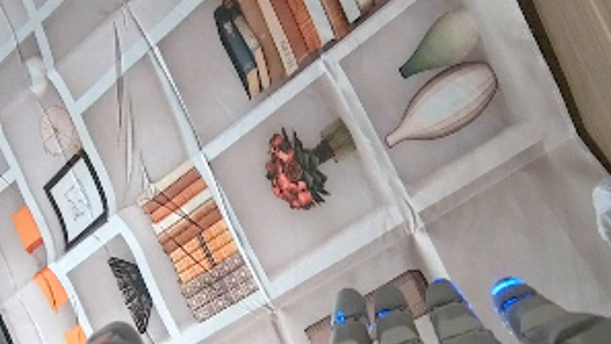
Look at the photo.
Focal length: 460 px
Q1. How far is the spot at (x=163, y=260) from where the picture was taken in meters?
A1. Looks like 0.627 m.

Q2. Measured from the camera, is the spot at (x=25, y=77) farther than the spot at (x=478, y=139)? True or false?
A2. True

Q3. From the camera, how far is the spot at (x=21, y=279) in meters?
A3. Its depth is about 0.700 m.

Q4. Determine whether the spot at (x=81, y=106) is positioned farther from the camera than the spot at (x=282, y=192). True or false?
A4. True

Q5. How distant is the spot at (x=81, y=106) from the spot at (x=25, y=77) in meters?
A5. I get 0.111 m.

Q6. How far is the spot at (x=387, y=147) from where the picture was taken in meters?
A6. The depth is 0.551 m.

